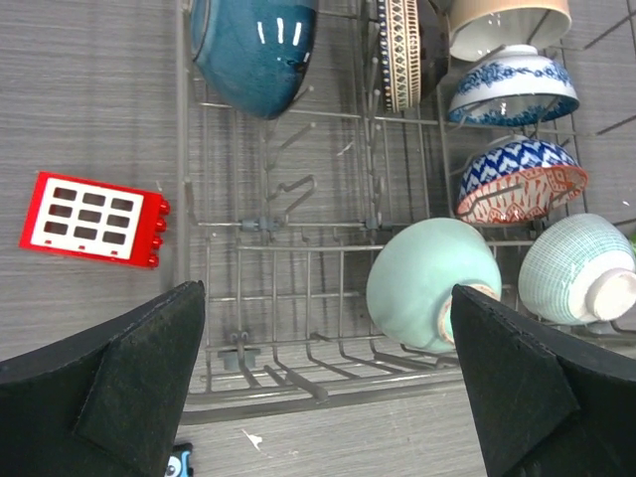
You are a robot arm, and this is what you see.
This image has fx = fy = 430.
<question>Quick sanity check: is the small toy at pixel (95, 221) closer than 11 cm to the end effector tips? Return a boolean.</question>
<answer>False</answer>
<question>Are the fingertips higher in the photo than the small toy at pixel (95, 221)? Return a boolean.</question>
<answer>False.</answer>
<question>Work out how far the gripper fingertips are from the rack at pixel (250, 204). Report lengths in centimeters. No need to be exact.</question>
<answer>Close to 28 cm.</answer>
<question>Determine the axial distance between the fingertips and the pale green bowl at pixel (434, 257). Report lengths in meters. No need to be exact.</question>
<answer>About 0.12 m along the axis.</answer>
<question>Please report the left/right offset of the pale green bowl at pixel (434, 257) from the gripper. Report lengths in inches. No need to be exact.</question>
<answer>Around 3 in right.</answer>
